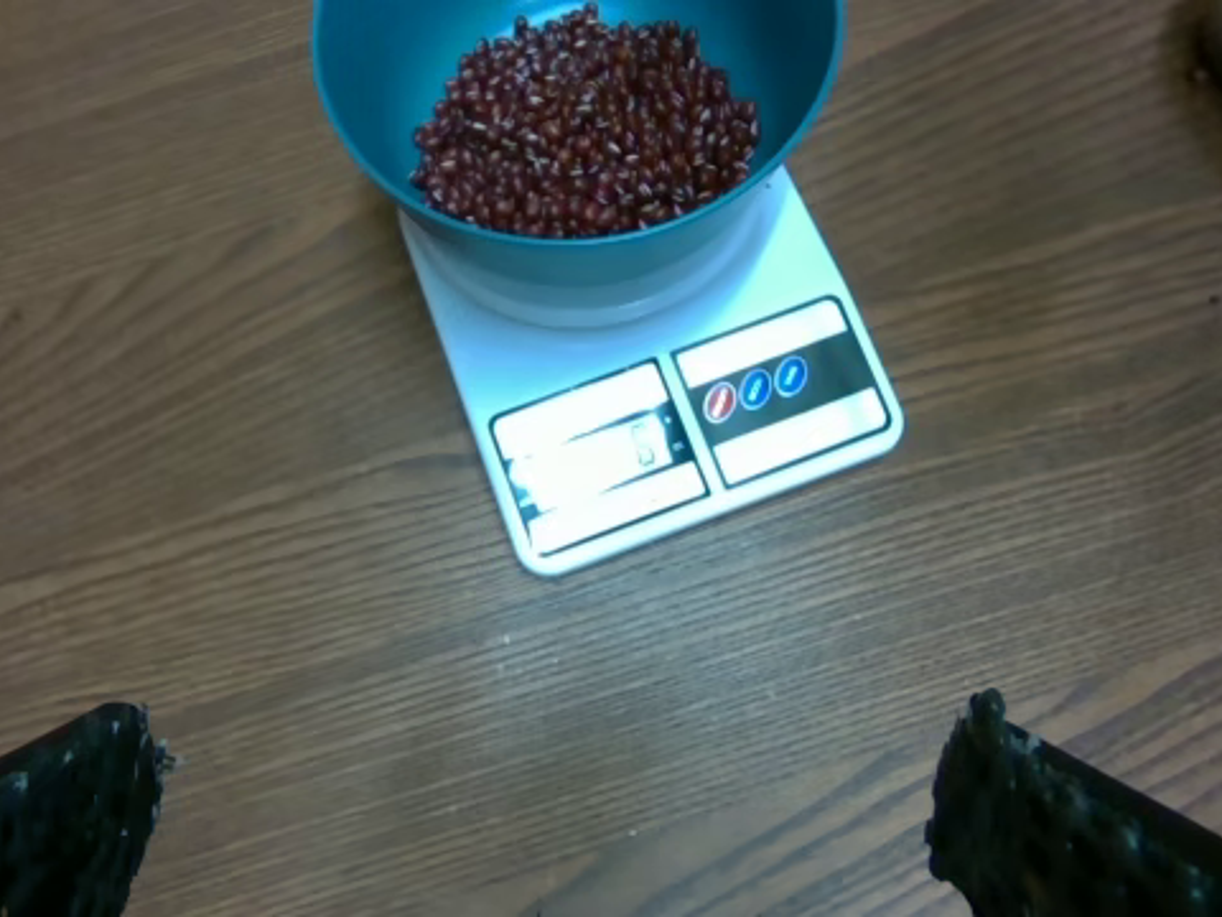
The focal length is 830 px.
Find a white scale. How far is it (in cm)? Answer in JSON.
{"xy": [673, 393], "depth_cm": 30.9}
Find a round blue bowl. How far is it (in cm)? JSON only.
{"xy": [390, 47], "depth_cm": 29.6}
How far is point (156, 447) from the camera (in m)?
0.337
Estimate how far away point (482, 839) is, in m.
0.289
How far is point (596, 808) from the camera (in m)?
0.290
